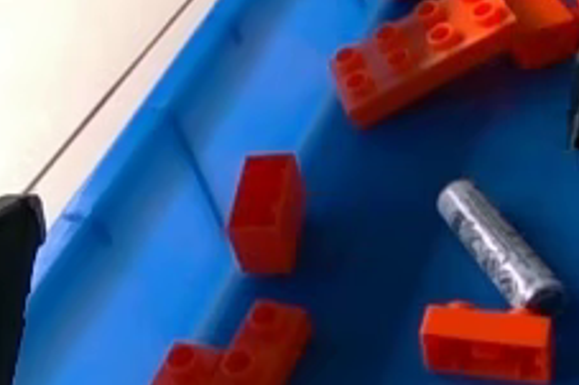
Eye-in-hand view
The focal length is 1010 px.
What is the true length of the orange brick at (457, 34), not its size in pixels (cm)? 5.7 cm.
How far is the orange brick at (457, 34) from where the picture was taken (cm)? 30.8 cm.
